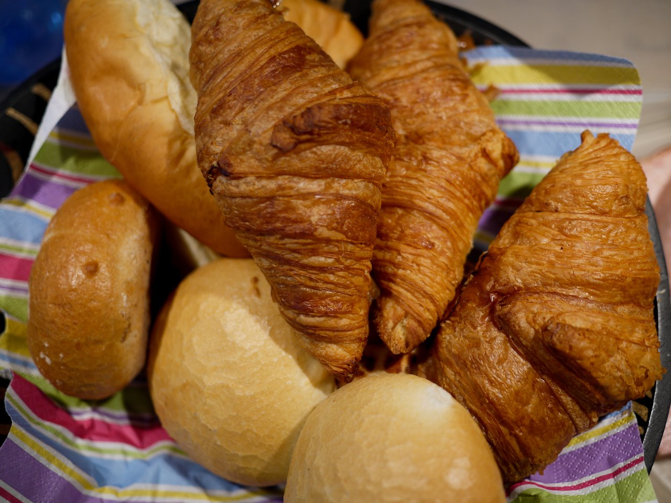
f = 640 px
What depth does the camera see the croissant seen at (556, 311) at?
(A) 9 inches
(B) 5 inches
(A) 9 inches
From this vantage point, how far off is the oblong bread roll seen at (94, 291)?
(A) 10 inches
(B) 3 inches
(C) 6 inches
(A) 10 inches
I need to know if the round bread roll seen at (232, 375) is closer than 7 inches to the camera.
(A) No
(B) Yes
(A) No
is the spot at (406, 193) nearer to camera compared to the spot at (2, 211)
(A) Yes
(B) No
(A) Yes
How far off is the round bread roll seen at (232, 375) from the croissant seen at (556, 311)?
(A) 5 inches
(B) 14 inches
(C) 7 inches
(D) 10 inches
(A) 5 inches
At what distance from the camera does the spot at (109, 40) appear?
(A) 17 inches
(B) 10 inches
(B) 10 inches
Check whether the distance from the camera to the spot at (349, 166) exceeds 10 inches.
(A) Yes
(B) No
(B) No
